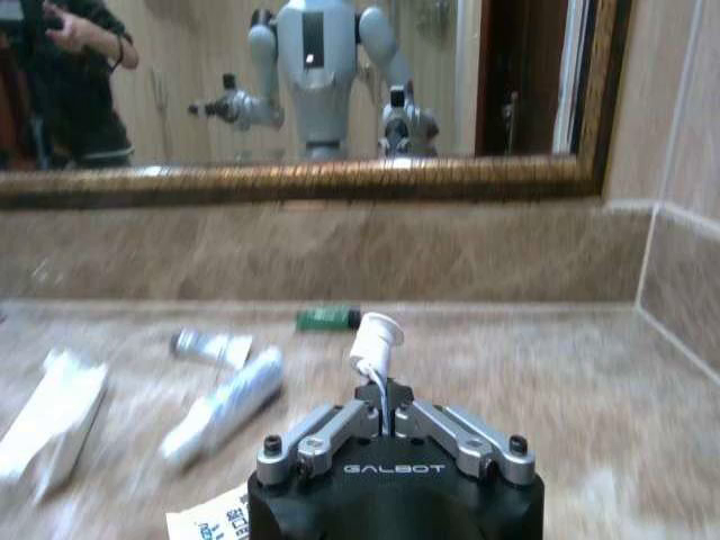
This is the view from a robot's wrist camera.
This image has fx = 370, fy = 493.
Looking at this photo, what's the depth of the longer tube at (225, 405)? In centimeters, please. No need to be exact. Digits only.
38

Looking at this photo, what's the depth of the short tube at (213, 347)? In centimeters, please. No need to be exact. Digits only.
50

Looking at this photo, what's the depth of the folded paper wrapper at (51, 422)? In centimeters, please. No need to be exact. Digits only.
37

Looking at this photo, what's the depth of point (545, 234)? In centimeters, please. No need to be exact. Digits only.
56

